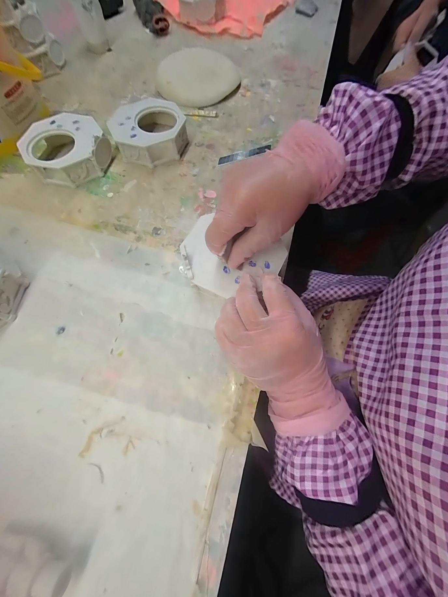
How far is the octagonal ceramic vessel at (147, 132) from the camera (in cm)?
35.5
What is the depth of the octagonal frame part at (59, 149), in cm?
33.7
